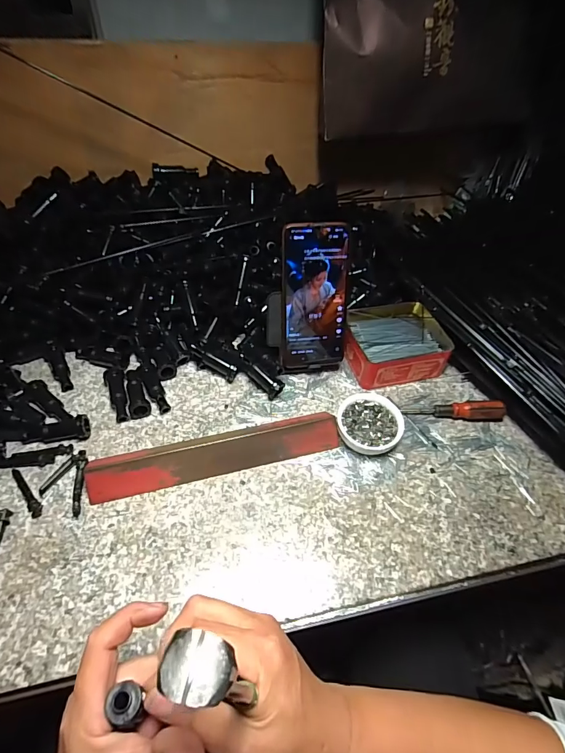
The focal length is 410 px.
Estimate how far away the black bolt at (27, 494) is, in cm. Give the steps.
Edge pixels: (14, 469), (38, 517)
Physical size across the line of sight ≈ 5.3 cm
Apparent size = √((38 − 14)² + (517 − 469)²) = 54 px
Depth = focal length × physical size ÷ apparent size = 410 × 5.3 ÷ 54 = 40.2 cm
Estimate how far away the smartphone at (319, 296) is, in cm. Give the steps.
Edge pixels: (316, 222), (312, 370)
Physical size across the line of sight ≈ 17.3 cm
Apparent size = √((316 − 312)² + (370 − 222)²) = 148 px
Depth = focal length × physical size ÷ apparent size = 410 × 17.3 ÷ 148 = 47.9 cm
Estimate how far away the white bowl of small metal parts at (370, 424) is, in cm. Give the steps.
Edge pixels: (336, 424), (405, 424)
Physical size across the line of sight ≈ 7.7 cm
Apparent size = 405 − 336 = 69 px
Depth = focal length × physical size ÷ apparent size = 410 × 7.7 ÷ 69 = 45.8 cm
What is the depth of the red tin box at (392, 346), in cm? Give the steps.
Edge pixels: (344, 346), (453, 346)
Physical size across the line of sight ≈ 14.2 cm
Apparent size = 453 − 344 = 109 px
Depth = focal length × physical size ÷ apparent size = 410 × 14.2 ÷ 109 = 53.4 cm
